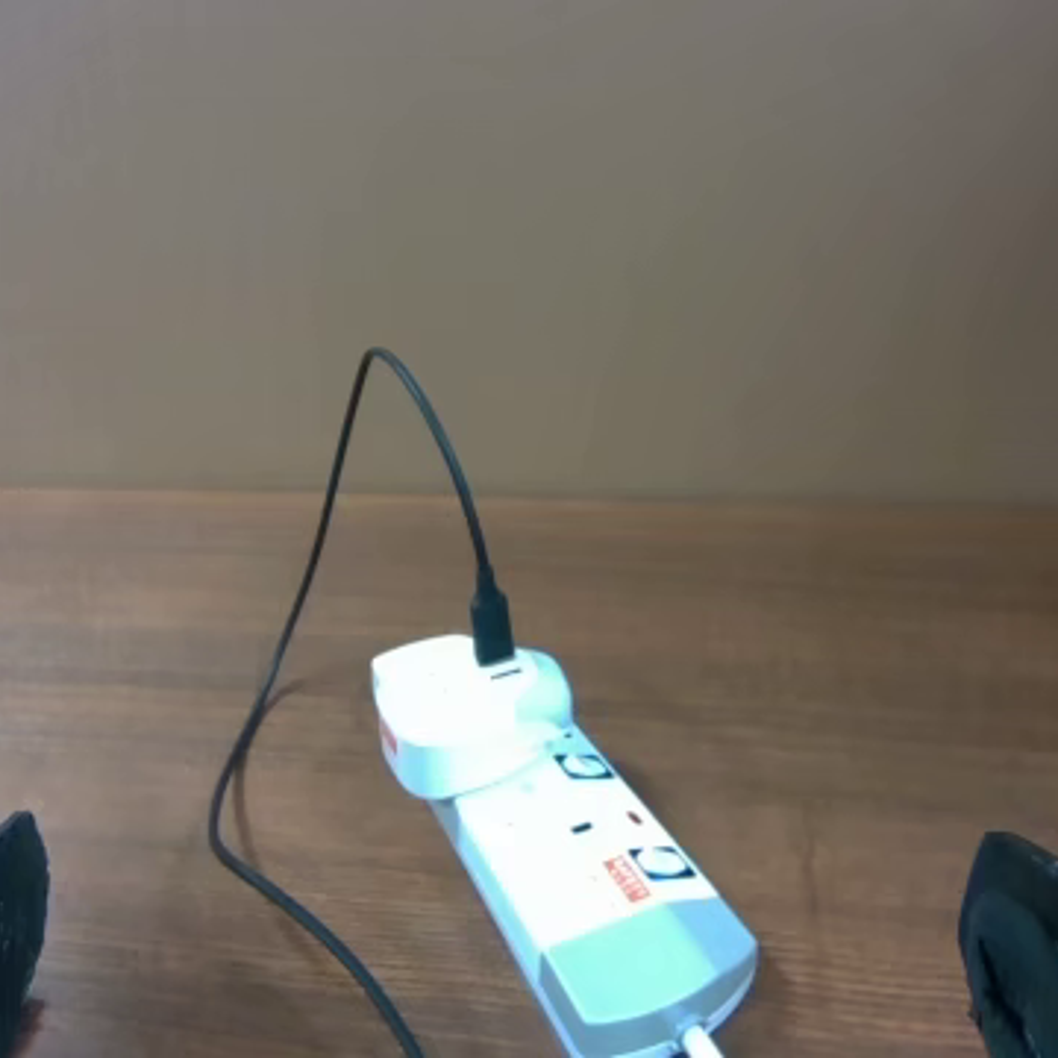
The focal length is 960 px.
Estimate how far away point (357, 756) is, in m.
0.41
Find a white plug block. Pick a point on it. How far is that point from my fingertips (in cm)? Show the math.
Where the fingertips would meet: pixel (503, 876), depth ≈ 9.5 cm
White plug block: pixel (471, 718), depth ≈ 33.6 cm
Forward = object depth - fingertip depth = 33.6 - 9.5 = 24.1 cm
Right of the fingertips ≈ -1.2 cm
Down from the fingertips ≈ 3.3 cm
Distance = √(forward² + right² + down²) = √(24.1² + (-1.2)² + 3.3²) = 24.4 cm
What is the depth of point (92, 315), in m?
0.63
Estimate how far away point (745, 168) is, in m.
0.55
